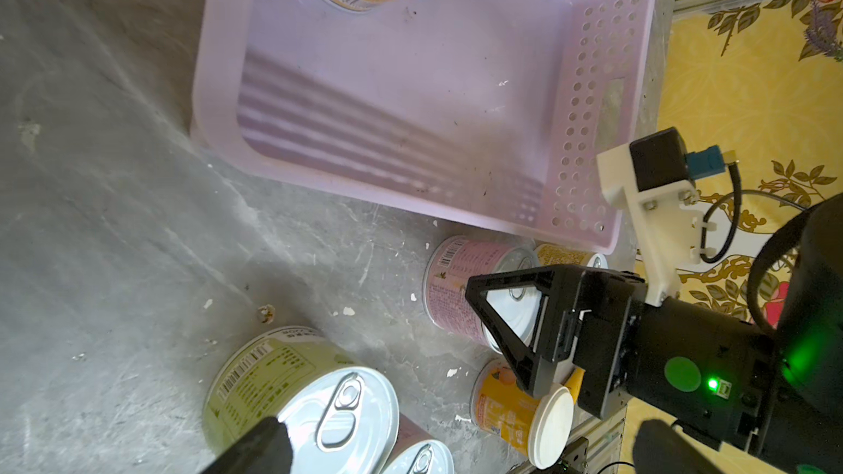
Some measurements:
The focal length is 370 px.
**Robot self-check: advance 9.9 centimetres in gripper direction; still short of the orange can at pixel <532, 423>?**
yes

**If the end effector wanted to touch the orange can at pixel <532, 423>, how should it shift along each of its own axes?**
right: 6.3 centimetres, then down: 18.3 centimetres, then forward: 14.3 centimetres

